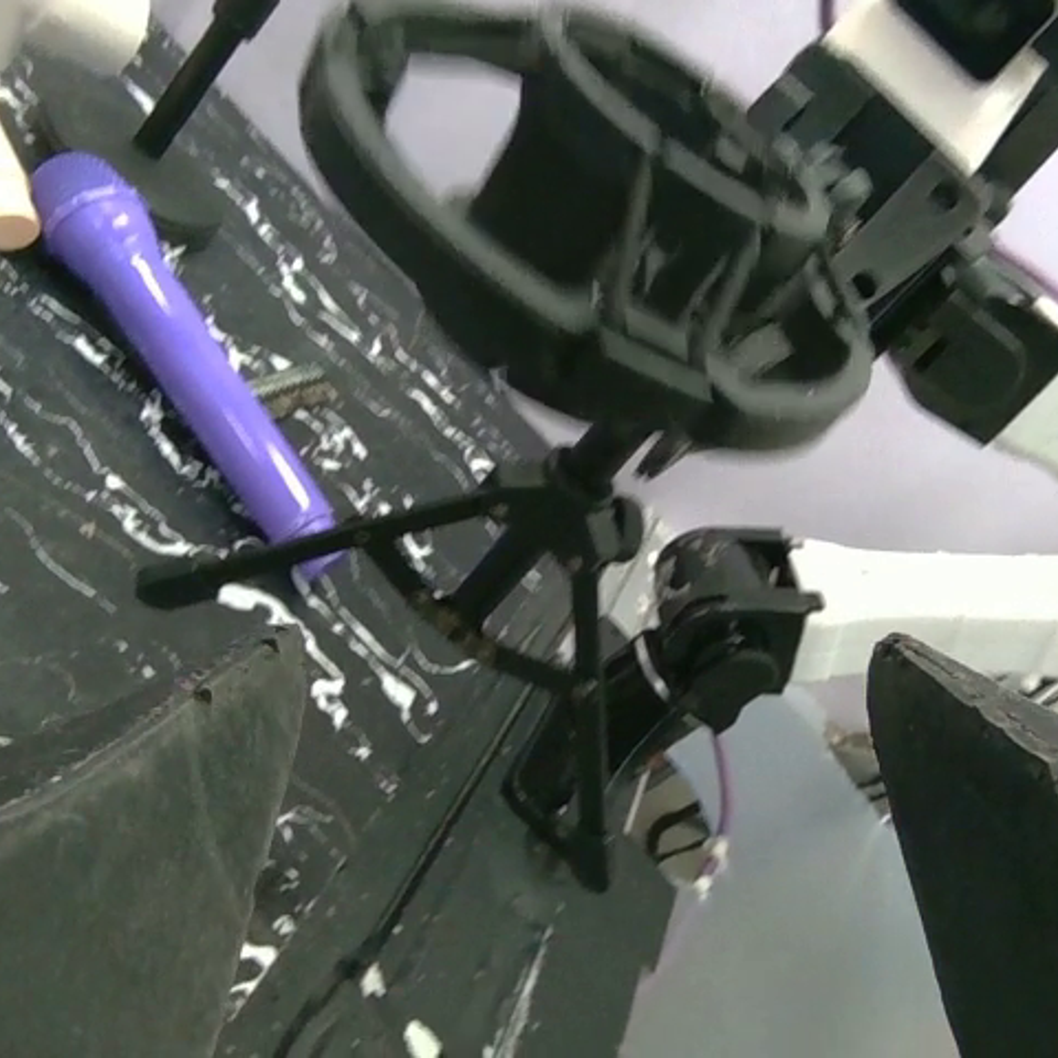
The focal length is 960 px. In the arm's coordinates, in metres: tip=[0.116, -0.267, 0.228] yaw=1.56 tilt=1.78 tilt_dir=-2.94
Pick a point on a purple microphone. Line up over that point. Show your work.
Purple microphone: pixel (177, 355)
Going straight down, the gripper lands: below the picture
Offset right in the picture ≈ -0.086 m
Offset up in the picture ≈ 0.299 m
Picture right, in the arm's axes = (cos(yaw), sin(yaw)) = (cos(1.56), sin(1.56)) = (0.011, 1.000)
Picture up, in the arm's axes = (-sin(yaw), cos(yaw)) = (-1.000, 0.011)
Move = offset right × picture right + offset up × picture up = -0.086 × (0.011, 1.000) + 0.299 × (-1.000, 0.011) = (-0.300, -0.083) m
Target = tip + move = (0.116, -0.267) + (-0.300, -0.083) = (-0.184, -0.350) m
Length of the move = √((-0.300)² + (-0.083)²) = 0.311 m
Already lined up (within 0.02 m)? 0.311 ≥ 0.02, so no
